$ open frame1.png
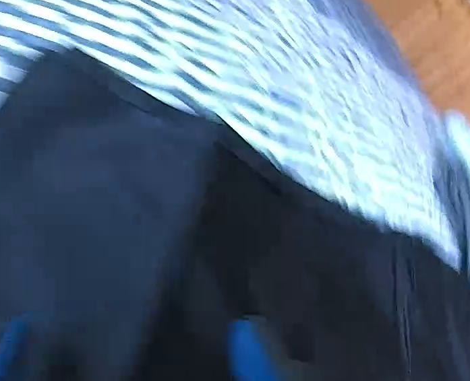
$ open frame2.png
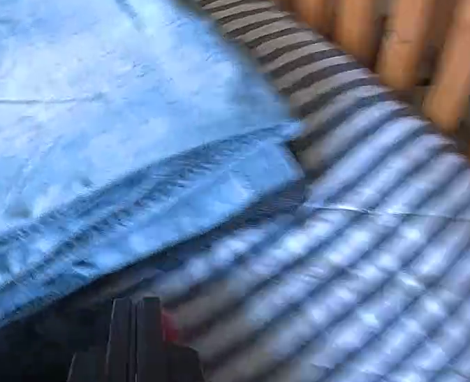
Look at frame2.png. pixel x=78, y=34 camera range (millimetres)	273
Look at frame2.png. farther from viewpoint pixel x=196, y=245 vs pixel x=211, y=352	pixel x=196, y=245
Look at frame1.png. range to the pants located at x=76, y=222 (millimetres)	191
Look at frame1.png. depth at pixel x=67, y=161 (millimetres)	203
